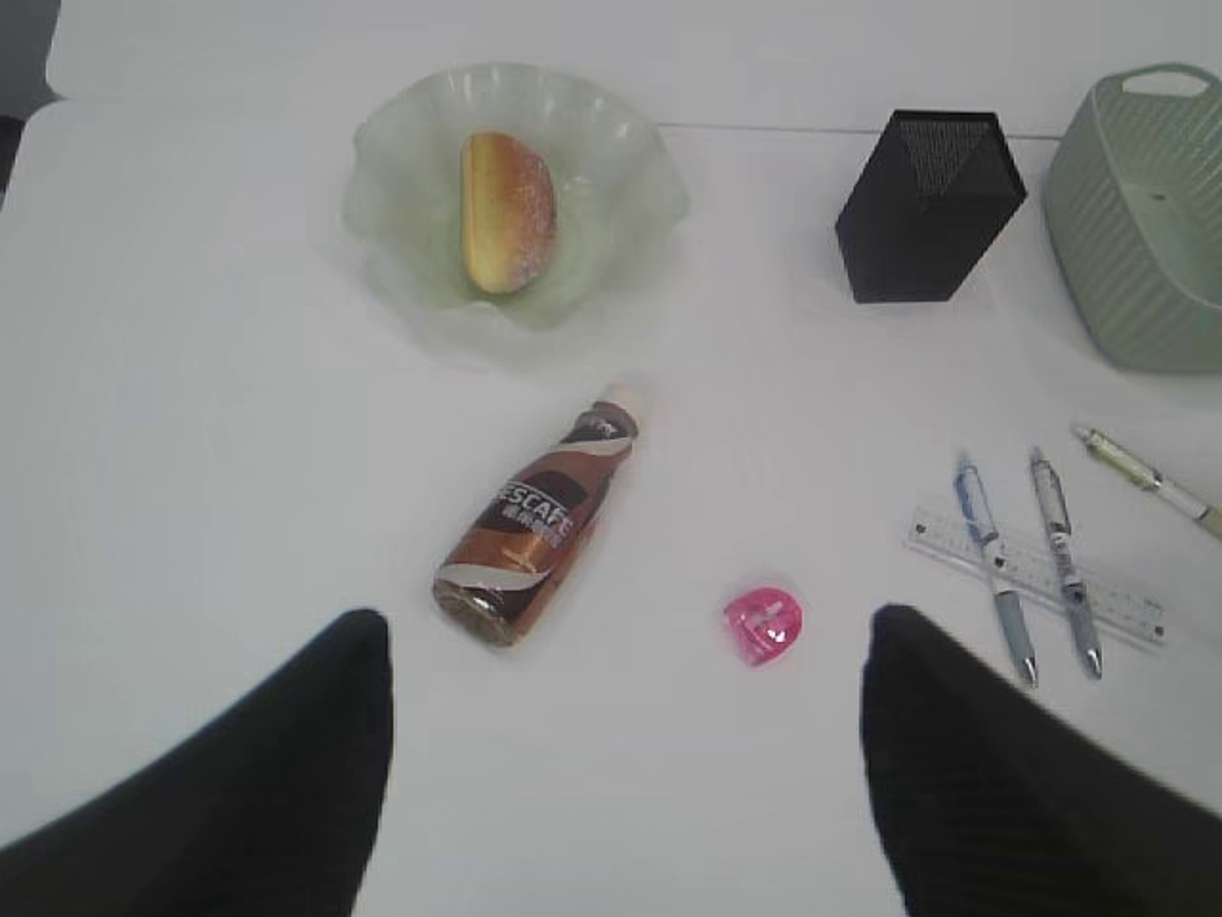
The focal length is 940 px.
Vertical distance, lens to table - 512 mm
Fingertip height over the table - 392 mm
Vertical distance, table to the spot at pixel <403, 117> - 52 mm
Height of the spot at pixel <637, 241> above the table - 25 mm
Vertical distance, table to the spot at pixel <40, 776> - 0 mm
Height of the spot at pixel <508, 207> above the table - 60 mm
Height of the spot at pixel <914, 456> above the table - 0 mm
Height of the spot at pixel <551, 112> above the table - 35 mm
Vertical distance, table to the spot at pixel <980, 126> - 99 mm
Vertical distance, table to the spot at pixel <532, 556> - 55 mm
